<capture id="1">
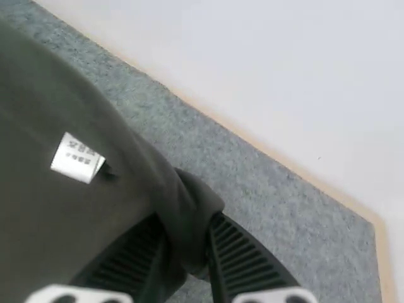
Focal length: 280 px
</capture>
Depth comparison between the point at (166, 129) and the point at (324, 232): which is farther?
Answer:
the point at (324, 232)
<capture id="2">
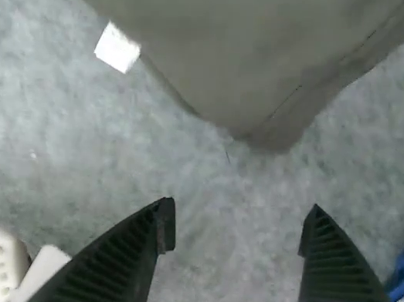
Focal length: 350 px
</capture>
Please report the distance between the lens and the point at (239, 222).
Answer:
18.1 cm
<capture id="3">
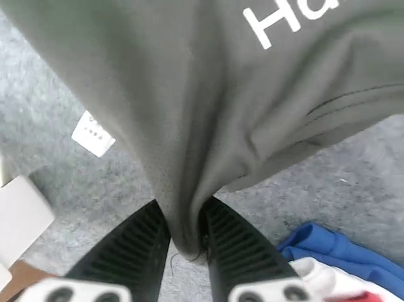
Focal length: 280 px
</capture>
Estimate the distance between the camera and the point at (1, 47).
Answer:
17.6 cm
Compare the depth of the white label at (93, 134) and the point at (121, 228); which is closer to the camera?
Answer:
the point at (121, 228)
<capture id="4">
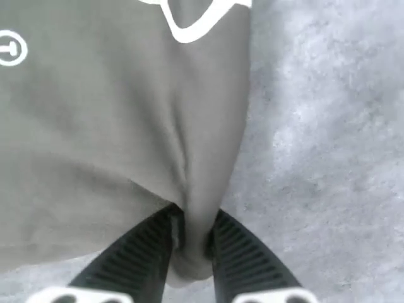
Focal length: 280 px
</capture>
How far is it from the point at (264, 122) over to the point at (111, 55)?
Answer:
7.2 cm
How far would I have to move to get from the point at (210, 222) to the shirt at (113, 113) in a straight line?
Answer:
6.1 cm
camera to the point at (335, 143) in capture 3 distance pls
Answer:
15.2 cm
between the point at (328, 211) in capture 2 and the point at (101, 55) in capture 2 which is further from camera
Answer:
the point at (328, 211) in capture 2
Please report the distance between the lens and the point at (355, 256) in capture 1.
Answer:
37.2 cm
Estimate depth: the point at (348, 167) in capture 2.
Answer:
17.1 cm
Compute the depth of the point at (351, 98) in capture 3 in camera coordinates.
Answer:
13.3 cm
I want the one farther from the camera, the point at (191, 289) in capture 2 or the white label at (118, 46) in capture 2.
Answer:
the point at (191, 289) in capture 2
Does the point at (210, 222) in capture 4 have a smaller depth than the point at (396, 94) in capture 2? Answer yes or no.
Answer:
yes
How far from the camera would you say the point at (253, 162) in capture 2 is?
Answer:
16.8 cm
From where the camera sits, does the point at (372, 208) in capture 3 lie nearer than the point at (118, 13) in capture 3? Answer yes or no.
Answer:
no
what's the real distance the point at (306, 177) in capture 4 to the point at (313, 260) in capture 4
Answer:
5.4 cm
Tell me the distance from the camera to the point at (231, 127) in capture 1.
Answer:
33.8 cm
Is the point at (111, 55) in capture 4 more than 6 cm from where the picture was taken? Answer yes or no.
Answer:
yes
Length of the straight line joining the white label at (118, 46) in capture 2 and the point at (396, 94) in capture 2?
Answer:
12.4 cm
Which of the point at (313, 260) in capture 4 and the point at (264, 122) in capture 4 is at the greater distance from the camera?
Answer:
the point at (313, 260) in capture 4
